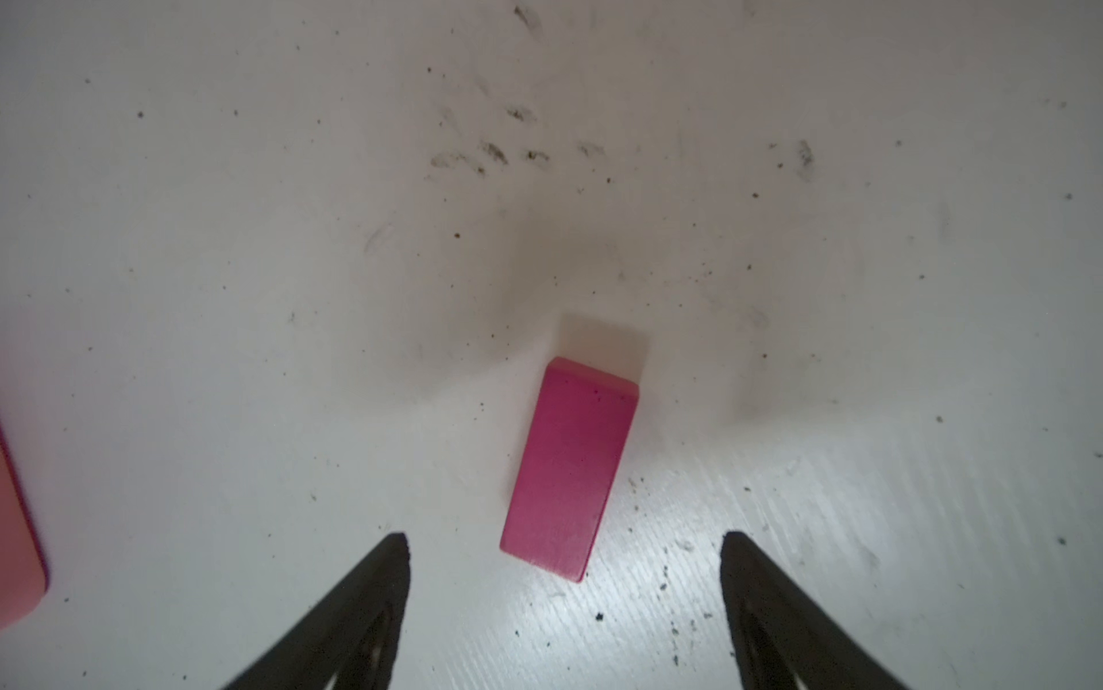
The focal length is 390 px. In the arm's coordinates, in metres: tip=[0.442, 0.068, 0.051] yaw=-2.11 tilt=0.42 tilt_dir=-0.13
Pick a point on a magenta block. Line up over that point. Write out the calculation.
Magenta block: pixel (570, 469)
Where the gripper would land: (576, 506)
Gap right in the image ≈ -0.002 m
Gap up in the image ≈ 0.011 m
Image right, in the arm's axes = (cos(yaw), sin(yaw)) = (cos(-2.11), sin(-2.11)) = (-0.513, -0.858)
Image up, in the arm's axes = (-sin(yaw), cos(yaw)) = (0.858, -0.513)
Move = gap right × image right + gap up × image up = -0.002 × (-0.513, -0.858) + 0.011 × (0.858, -0.513) = (0.010, -0.004) m
Goal = tip + move = (0.442, 0.068) + (0.010, -0.004) = (0.452, 0.064) m
Distance to move = √(0.010² + (-0.004)²) = 0.011 m
Already lined up (within 0.02 m)? 0.011 < 0.02, so yes
